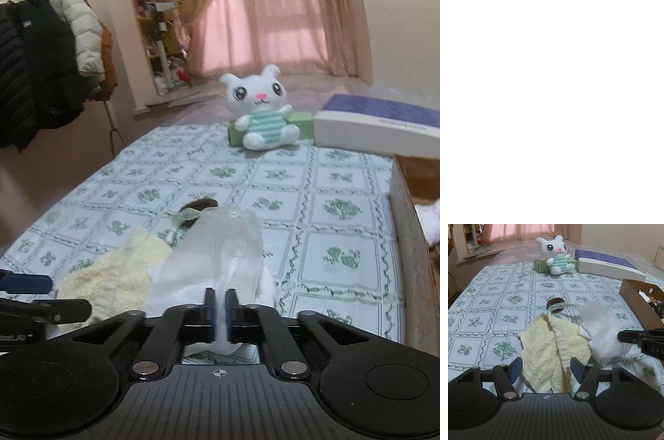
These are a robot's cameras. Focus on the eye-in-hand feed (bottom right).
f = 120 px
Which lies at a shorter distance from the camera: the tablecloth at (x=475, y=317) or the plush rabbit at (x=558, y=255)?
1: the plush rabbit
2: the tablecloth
2
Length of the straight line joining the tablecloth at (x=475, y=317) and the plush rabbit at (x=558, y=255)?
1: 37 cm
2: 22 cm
1
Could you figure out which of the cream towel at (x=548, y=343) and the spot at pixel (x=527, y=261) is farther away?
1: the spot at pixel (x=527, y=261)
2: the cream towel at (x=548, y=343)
1
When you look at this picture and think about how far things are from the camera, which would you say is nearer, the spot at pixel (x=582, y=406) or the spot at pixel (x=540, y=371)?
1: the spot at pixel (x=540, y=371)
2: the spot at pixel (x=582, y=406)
2
